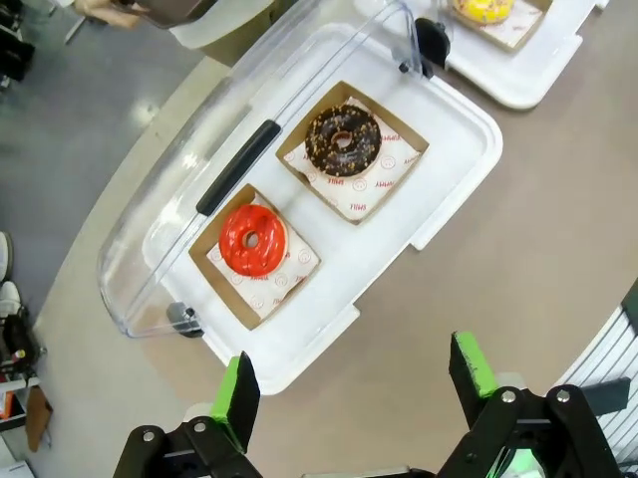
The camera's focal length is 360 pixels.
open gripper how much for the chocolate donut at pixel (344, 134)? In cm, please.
~9cm
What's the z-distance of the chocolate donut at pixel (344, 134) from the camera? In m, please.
~0.42m
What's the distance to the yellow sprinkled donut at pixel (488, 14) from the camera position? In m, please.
~0.38m
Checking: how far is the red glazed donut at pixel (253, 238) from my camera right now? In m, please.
~0.45m
